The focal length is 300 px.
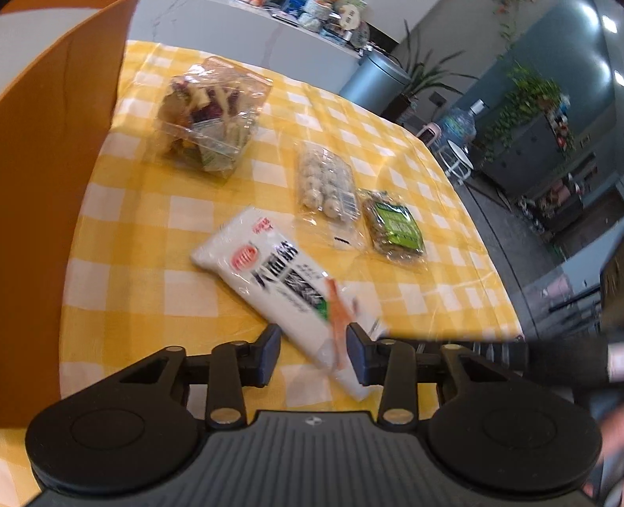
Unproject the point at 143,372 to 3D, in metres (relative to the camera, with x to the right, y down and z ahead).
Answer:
(-0.052, 0.037, 0.075)

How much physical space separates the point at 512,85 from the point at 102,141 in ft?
8.571

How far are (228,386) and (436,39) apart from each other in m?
2.088

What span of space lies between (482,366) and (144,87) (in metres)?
0.323

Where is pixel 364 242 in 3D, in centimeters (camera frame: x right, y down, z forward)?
(4.6, -1.0, 25.4)

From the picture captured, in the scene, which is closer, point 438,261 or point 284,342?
point 284,342

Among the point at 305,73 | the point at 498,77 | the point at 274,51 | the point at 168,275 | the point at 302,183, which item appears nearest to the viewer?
the point at 168,275

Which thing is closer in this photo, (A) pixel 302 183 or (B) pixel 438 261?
(A) pixel 302 183

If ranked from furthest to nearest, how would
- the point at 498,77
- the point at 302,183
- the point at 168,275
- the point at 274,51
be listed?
the point at 498,77, the point at 274,51, the point at 302,183, the point at 168,275

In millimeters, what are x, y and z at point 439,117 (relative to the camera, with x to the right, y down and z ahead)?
(1014, -1088, 2010)

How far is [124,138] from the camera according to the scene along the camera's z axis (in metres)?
0.179

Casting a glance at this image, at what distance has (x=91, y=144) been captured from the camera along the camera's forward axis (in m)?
0.132

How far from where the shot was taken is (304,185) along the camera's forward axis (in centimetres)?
24.3

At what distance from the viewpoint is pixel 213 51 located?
1.054 metres

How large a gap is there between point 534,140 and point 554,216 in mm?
2322

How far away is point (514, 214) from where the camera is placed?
269.8 cm

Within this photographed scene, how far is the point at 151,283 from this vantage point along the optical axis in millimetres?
143

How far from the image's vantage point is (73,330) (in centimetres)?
10.6

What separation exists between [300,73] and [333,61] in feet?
0.582

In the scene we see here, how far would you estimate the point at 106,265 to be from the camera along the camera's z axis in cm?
13.3

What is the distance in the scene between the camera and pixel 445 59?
4.366ft

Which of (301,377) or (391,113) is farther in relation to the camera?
(391,113)

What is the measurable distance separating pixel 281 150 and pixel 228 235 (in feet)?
0.425
